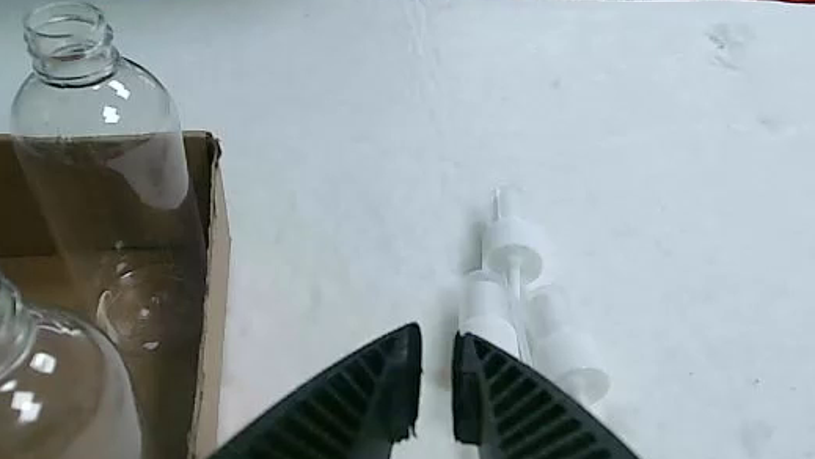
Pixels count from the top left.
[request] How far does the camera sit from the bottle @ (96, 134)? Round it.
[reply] 19 centimeters
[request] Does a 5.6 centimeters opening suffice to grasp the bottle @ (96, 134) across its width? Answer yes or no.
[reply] Yes
